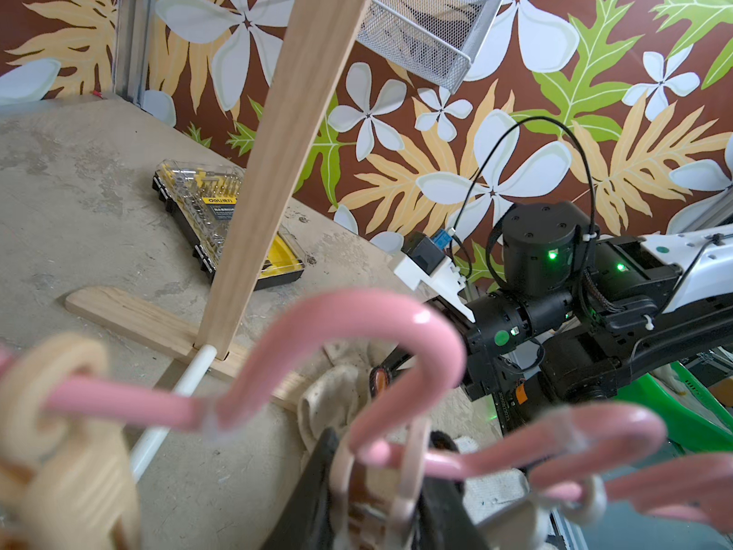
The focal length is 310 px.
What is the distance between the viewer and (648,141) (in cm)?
51.5

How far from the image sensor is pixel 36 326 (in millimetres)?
240

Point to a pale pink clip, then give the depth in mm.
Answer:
(410, 453), 71 mm

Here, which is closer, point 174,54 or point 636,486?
point 636,486

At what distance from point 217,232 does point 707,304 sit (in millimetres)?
546

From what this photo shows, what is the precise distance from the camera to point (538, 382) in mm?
429

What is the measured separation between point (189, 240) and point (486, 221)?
1.739ft

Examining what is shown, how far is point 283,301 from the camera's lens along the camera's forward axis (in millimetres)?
383

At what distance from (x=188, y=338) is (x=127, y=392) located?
0.789ft

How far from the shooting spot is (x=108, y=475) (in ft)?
0.244

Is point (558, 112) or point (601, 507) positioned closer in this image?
point (601, 507)

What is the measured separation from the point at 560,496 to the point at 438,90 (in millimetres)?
564

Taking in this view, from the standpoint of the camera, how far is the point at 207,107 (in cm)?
57.5

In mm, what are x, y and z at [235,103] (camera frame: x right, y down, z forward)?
(-239, -294, 566)

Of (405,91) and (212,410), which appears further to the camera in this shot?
(405,91)

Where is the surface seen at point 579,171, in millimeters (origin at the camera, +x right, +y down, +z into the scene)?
(396, -179, 554)

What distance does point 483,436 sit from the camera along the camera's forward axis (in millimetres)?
401

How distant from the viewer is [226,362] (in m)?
0.281
